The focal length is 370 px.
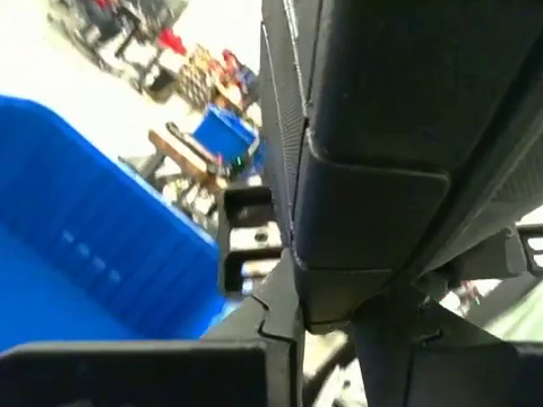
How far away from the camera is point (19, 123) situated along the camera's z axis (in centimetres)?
55.5

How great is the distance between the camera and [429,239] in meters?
0.07

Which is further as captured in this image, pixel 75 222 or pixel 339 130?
pixel 75 222

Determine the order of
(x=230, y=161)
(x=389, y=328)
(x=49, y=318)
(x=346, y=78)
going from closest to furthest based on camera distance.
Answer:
(x=346, y=78) < (x=389, y=328) < (x=49, y=318) < (x=230, y=161)

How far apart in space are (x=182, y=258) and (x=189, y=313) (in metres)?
0.09

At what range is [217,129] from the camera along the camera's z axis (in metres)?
2.12

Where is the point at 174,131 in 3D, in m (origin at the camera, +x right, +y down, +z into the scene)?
(-0.486, -0.364, 1.908)

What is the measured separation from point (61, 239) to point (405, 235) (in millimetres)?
650

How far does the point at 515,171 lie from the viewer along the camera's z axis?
0.06m

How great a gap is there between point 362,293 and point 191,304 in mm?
557

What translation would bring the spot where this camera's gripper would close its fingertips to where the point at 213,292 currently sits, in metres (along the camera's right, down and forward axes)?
(-0.110, 0.120, 0.478)

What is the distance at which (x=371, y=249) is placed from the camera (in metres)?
0.07

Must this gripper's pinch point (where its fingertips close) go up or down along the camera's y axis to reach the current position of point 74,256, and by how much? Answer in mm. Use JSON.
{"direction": "down", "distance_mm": 64}

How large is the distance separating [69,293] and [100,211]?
0.440ft

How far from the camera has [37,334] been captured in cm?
50.3

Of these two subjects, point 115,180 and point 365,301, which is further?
point 115,180

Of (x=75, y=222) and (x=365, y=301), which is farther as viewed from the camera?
(x=75, y=222)

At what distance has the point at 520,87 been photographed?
0.140ft

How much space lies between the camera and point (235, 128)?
6.930 ft

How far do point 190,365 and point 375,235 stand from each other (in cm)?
4.2

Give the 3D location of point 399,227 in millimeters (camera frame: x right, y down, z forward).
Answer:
(23, 4, 64)

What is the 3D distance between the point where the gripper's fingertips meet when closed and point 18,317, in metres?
0.54

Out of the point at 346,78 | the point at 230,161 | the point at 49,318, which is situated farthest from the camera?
the point at 230,161

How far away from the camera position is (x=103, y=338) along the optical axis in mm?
564

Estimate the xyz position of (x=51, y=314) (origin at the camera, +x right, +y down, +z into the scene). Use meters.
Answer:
(-0.308, 0.157, 0.538)

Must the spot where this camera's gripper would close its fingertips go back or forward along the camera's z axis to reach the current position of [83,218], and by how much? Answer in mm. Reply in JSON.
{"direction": "forward", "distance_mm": 488}
